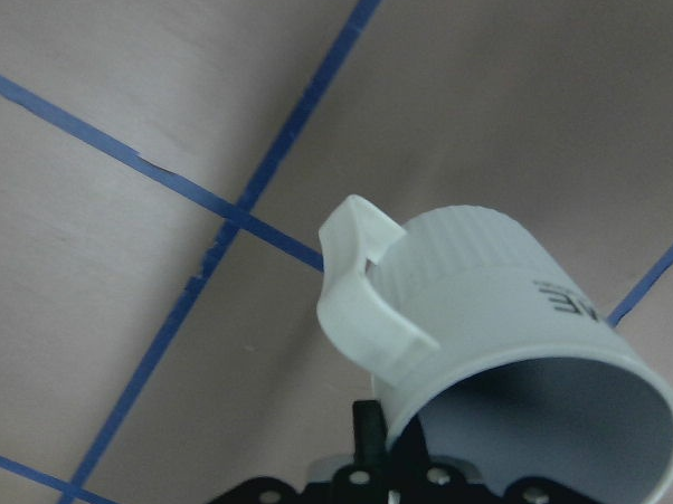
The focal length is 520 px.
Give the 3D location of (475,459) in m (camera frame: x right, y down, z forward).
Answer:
(0.048, 0.072, 0.180)

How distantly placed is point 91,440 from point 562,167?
1.062 ft

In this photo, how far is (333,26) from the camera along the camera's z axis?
24.8cm

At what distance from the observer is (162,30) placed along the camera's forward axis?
0.806ft

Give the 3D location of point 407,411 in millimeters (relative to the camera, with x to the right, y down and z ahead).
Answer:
(18, 39, 128)

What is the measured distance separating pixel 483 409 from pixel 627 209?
0.166 metres

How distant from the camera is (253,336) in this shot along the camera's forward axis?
306 millimetres

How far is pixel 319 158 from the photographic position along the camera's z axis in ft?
0.887

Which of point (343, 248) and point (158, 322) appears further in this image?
point (158, 322)

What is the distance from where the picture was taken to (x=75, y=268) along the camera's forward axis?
0.936ft

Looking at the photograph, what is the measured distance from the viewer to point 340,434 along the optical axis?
0.333 m

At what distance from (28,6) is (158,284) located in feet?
0.485

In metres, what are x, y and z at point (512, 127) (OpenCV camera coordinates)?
(0.093, -0.065, 0.272)

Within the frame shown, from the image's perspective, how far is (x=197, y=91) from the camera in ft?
0.840

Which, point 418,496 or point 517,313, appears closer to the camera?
point 418,496

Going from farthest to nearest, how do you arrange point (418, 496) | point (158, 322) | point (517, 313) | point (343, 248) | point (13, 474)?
point (13, 474) > point (158, 322) > point (343, 248) > point (517, 313) > point (418, 496)

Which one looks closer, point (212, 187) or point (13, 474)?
point (212, 187)

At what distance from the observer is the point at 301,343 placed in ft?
1.013

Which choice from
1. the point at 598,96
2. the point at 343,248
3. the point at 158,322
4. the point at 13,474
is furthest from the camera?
the point at 13,474

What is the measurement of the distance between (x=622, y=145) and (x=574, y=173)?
2.9cm

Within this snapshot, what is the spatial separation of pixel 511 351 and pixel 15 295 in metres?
0.275

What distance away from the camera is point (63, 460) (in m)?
0.327

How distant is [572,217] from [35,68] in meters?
0.289
